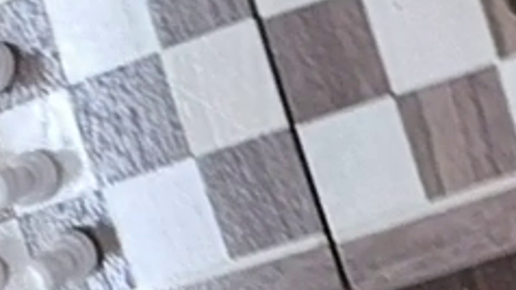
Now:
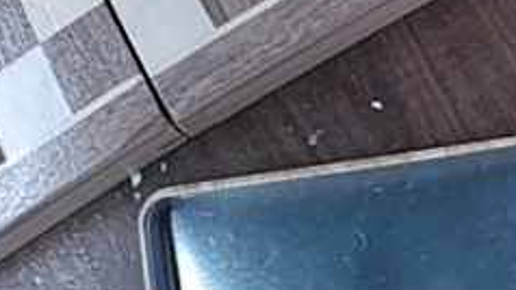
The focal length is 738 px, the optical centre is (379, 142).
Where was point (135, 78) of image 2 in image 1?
[316, 239]
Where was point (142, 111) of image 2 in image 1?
[319, 280]
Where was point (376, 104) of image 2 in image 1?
out of view
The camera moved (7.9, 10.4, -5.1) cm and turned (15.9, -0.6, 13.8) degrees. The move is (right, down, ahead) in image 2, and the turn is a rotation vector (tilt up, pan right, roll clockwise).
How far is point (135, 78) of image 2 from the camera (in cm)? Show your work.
In image 1: (316, 239)
Lens distortion: too large to triangulate
Depth by eye ≈ 23.6 cm
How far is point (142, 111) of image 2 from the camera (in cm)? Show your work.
In image 1: (319, 280)
Lens distortion: too large to triangulate
Depth by eye ≈ 23.4 cm
